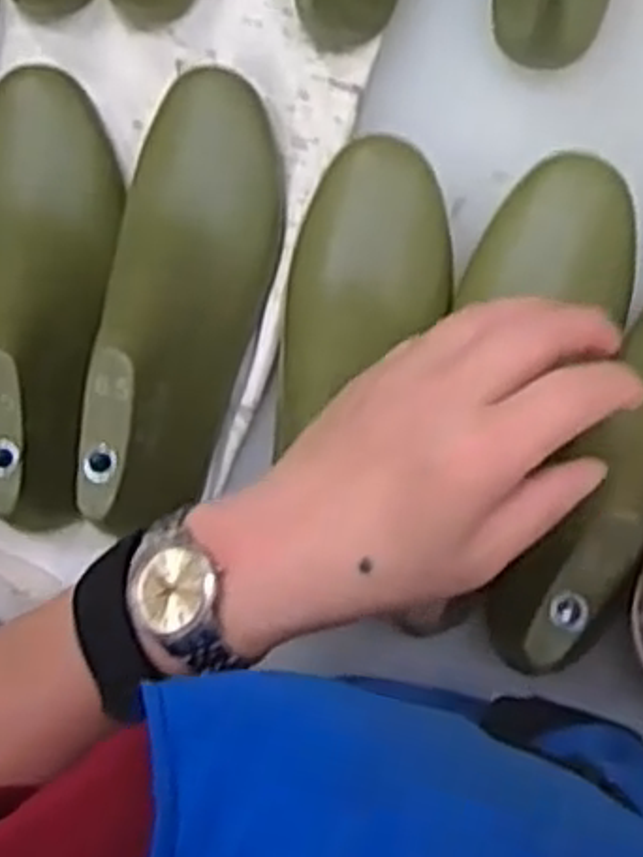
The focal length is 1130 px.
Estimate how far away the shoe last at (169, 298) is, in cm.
55.0
